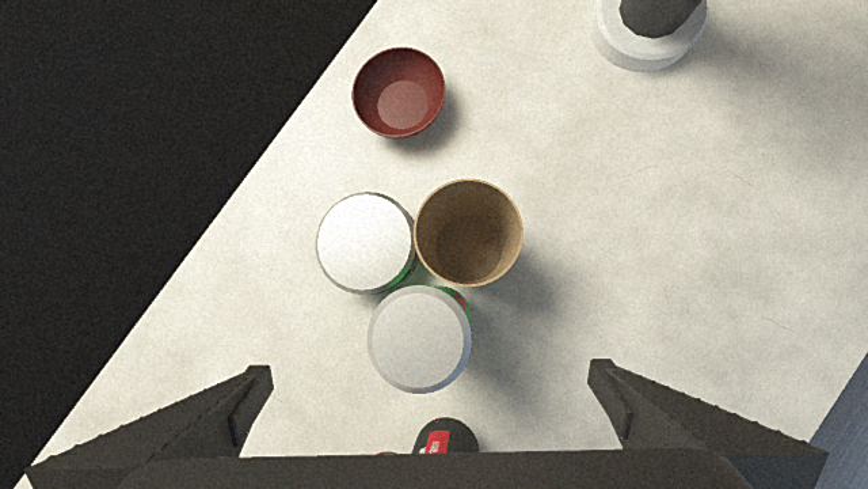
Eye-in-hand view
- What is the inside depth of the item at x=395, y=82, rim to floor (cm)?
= 2.3
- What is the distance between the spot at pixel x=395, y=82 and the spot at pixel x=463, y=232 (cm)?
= 15.6
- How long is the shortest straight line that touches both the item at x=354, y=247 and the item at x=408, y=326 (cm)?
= 1.7
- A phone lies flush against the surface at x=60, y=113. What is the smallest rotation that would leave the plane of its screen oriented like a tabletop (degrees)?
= 90
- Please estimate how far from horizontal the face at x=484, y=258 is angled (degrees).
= 0
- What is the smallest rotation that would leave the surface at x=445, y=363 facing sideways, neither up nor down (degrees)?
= 90
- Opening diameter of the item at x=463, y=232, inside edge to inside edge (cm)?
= 6.5
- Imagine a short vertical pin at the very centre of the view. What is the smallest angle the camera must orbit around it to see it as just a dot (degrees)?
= 9
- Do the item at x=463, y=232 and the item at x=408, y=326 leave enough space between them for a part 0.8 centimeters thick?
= Nope
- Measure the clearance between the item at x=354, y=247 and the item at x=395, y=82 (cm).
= 5.0
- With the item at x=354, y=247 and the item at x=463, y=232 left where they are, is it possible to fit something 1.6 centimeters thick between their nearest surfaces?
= Nope
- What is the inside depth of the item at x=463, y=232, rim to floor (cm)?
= 9.0
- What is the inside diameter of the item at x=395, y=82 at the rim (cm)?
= 8.0
